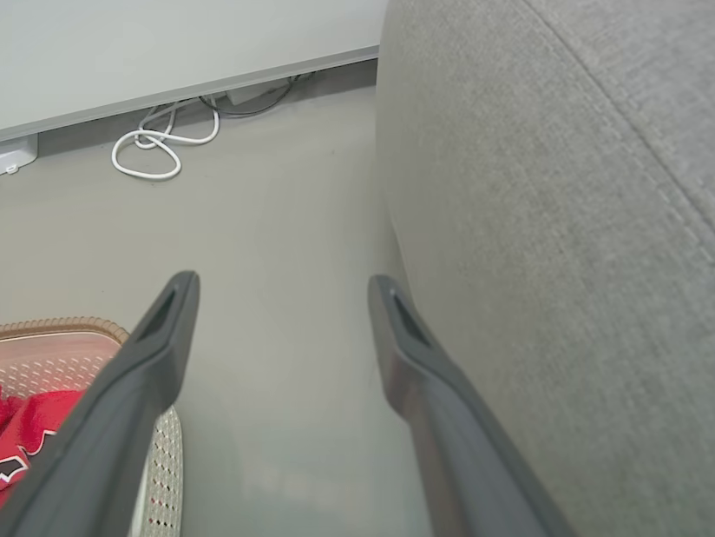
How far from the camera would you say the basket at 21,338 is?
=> 31.2 cm
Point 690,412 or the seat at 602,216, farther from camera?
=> The seat at 602,216
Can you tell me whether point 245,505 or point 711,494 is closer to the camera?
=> Point 711,494
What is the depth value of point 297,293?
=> 50.5 cm
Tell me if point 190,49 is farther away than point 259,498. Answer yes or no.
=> Yes
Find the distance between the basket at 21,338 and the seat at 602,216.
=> 40.0 cm
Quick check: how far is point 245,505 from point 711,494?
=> 36.5 cm
